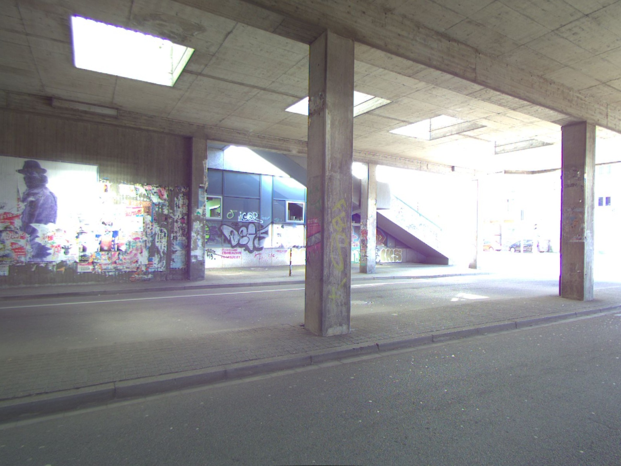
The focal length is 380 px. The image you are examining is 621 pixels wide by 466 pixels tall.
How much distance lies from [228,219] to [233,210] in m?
0.43

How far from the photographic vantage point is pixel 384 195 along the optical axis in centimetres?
1709

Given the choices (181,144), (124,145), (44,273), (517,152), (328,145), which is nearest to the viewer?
(328,145)

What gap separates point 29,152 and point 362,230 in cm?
1130

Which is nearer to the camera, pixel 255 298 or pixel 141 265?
pixel 255 298

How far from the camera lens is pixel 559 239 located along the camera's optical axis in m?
9.07

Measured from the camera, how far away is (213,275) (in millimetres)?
13130

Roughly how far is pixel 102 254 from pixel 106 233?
0.60 m

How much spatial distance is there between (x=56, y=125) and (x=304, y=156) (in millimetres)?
8859

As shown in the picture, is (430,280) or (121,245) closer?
(121,245)

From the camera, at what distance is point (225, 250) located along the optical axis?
1668 cm

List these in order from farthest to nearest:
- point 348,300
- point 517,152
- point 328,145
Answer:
point 517,152 → point 348,300 → point 328,145

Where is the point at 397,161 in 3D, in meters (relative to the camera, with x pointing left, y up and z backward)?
(-3.82, 3.01, -16.68)

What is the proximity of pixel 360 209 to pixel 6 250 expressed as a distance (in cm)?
1171

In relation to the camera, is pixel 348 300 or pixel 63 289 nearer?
pixel 348 300

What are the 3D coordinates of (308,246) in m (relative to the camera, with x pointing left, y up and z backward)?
(0.02, -0.18, -5.41)

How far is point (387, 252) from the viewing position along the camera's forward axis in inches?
834

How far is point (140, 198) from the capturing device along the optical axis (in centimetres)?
1181

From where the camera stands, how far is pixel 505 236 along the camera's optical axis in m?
52.0

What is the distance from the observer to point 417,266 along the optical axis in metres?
18.0

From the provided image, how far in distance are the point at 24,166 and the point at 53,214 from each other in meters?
1.37

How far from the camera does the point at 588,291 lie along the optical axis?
889cm

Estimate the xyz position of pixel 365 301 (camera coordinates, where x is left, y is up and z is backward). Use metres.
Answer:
(-1.25, -1.50, -8.69)
